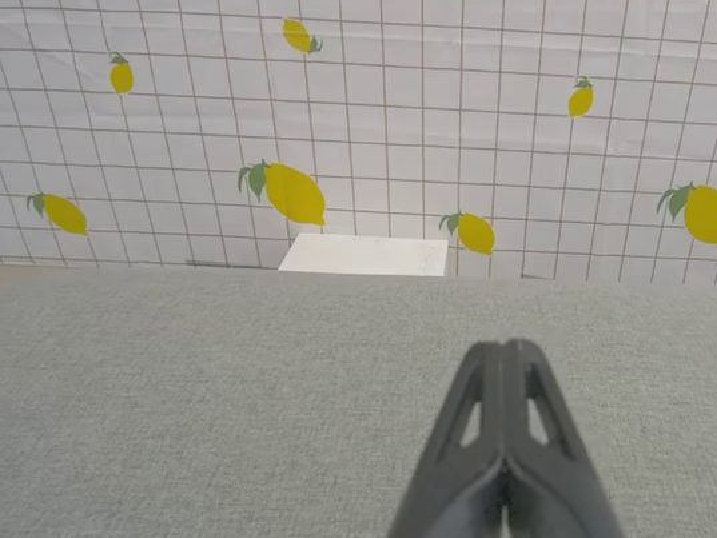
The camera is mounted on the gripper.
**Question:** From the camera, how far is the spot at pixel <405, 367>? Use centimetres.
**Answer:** around 34.3 cm

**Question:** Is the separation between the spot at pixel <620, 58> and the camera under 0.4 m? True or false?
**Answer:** false

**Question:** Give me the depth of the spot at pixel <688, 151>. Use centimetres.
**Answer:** around 82.5 cm

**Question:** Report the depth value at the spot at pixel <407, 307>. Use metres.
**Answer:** around 0.405 m

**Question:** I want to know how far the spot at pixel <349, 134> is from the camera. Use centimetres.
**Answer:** around 90.3 cm

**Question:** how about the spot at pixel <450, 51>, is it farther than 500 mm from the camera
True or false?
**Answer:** true

